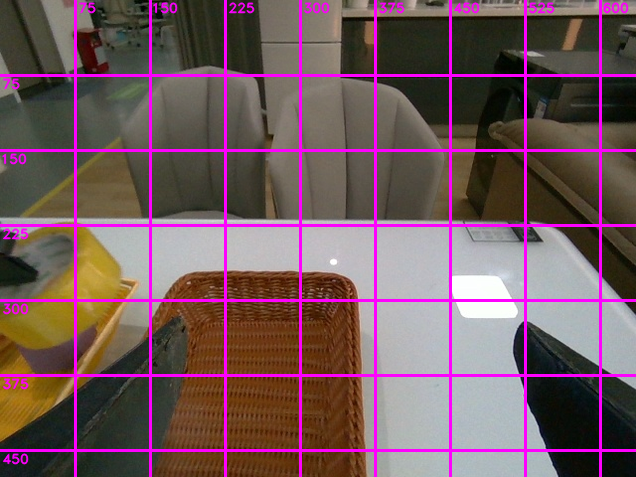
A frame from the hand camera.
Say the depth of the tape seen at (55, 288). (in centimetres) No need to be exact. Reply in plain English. Roughly 34cm from the viewpoint.
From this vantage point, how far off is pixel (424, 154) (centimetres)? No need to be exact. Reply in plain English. 104cm.
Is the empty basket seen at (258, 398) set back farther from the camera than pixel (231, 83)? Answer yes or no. no
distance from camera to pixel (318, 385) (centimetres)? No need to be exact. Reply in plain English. It's roughly 47cm from the lens.
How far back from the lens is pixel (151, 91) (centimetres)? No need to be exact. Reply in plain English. It's 125cm away.
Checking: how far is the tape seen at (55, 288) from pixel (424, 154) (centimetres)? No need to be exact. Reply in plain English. My estimate is 91cm.
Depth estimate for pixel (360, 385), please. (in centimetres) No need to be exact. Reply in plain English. 40cm, roughly.
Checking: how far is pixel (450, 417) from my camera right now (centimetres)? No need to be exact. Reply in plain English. Maybe 45cm.
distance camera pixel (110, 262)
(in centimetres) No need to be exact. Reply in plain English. Around 39cm.
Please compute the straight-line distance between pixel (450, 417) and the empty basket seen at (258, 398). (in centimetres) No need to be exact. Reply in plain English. roughly 22cm
